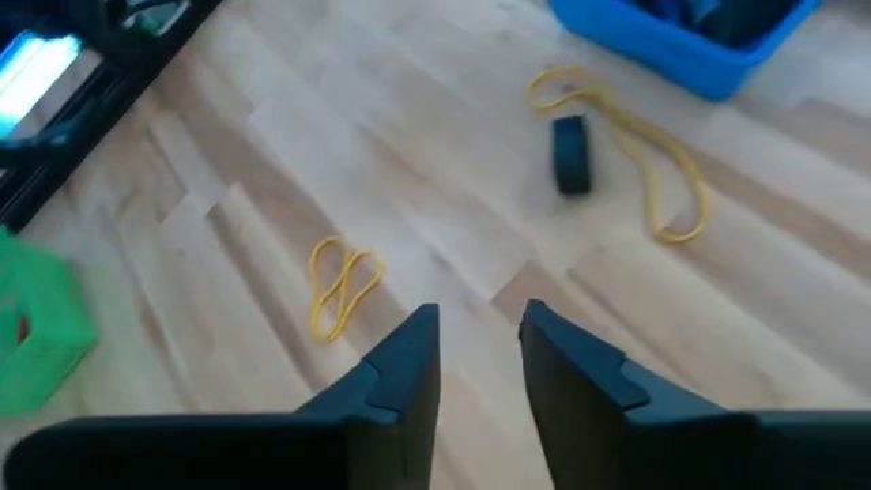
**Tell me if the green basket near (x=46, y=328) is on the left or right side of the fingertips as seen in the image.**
left

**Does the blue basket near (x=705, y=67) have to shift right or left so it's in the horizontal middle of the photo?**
left

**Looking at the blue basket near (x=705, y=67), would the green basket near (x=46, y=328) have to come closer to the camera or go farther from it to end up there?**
closer

